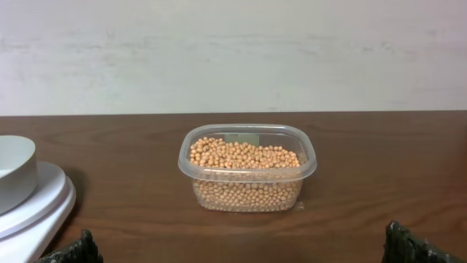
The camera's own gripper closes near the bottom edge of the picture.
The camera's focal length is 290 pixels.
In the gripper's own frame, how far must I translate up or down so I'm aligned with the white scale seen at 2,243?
down: 0.125 meters
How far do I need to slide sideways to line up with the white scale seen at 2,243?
left: 0.234 meters
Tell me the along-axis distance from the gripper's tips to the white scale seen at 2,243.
0.149 meters
